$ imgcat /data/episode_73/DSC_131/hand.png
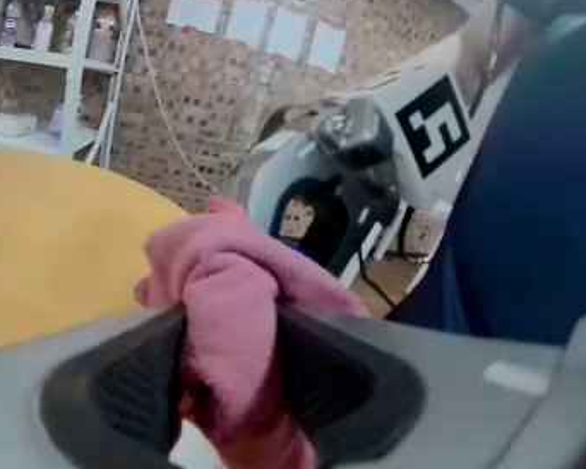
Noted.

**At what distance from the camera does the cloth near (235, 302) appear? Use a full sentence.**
Seen from the camera, the cloth near (235, 302) lies at a depth of 9.1 cm.

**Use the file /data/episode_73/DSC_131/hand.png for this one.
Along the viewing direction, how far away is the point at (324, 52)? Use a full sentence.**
The distance between the lens and the point at (324, 52) is 142.2 cm.

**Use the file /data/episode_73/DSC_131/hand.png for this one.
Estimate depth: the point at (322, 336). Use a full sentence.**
Measured from the camera, the point at (322, 336) is 7.9 cm away.

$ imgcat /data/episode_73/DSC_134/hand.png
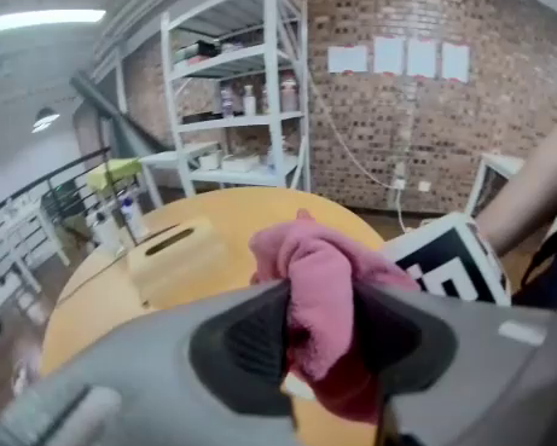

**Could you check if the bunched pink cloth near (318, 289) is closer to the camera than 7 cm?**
No

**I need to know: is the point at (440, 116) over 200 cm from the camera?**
No

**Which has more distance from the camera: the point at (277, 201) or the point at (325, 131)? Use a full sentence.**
From the camera's viewpoint, the farther of the point at (325, 131) and the point at (277, 201) is the point at (325, 131).

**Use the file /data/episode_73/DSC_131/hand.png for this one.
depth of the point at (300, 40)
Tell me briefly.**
The point at (300, 40) sits 133.0 cm from the camera.

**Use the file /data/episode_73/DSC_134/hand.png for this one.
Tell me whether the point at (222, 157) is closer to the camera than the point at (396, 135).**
No

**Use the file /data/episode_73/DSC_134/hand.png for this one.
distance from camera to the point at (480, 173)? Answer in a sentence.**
The distance between the camera and the point at (480, 173) comes out to 93.6 cm.

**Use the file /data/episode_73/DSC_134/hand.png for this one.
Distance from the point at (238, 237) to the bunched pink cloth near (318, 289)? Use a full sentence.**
The bunched pink cloth near (318, 289) and the point at (238, 237) sit about 47.4 cm from each other.

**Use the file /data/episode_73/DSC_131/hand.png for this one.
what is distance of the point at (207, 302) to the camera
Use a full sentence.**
The camera is separated from the point at (207, 302) by 8.9 cm.

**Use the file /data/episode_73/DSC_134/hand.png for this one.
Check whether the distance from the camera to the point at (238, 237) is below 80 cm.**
Yes

